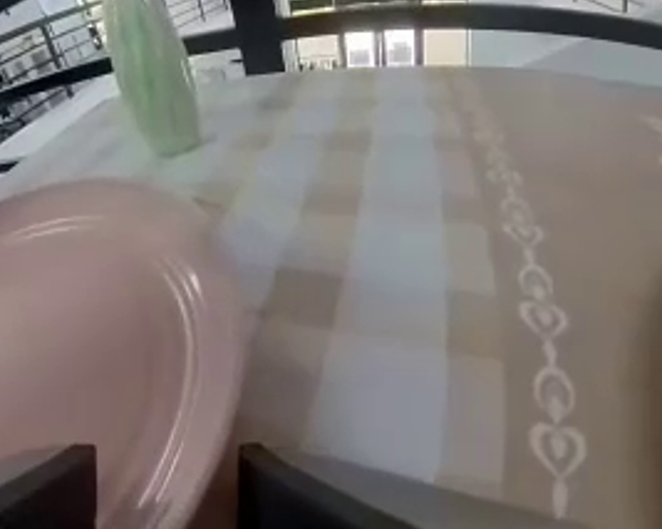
Operator: is the camera less than 0.05 meters away from the spot at pixel column 340, row 463
(A) No
(B) Yes
Robot: (A)
Operator: Determine the distance from the spot at pixel column 174, row 120 to the spot at pixel column 397, row 105.
(A) 0.10 meters
(B) 0.35 meters
(C) 0.18 meters
(D) 0.66 meters
Robot: (C)
Operator: Say which is more distant from the camera: the spot at pixel column 397, row 105 or the spot at pixel column 469, row 309.
(A) the spot at pixel column 469, row 309
(B) the spot at pixel column 397, row 105
Robot: (B)
Operator: farther from camera: the spot at pixel column 482, row 324 or the spot at pixel column 395, row 43?
(A) the spot at pixel column 482, row 324
(B) the spot at pixel column 395, row 43
Robot: (B)
Operator: In this picture, how far from the camera is the spot at pixel column 313, row 160?
(A) 0.06 meters
(B) 0.26 meters
(C) 0.03 meters
(D) 0.12 meters
Robot: (B)
Operator: Please report the distance between the lens and the spot at pixel column 174, row 120.
(A) 0.39 meters
(B) 0.25 meters
Robot: (B)
Operator: Any idea how far the spot at pixel column 482, row 324 is from the spot at pixel column 395, row 43?
(A) 8.67 meters
(B) 4.67 meters
(C) 16.09 meters
(D) 29.85 meters
Robot: (A)
